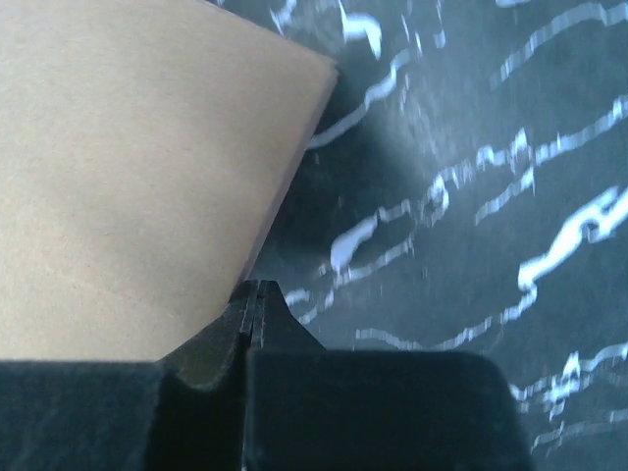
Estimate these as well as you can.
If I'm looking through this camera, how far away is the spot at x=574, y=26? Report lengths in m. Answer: About 0.141 m
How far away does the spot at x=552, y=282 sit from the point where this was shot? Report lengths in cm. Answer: About 17.1 cm
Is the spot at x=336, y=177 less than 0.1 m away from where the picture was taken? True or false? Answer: False
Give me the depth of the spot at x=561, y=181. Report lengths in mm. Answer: About 158 mm
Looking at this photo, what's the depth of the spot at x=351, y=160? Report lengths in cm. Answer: About 16.1 cm
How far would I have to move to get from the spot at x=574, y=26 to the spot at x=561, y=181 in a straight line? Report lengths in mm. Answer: About 50 mm
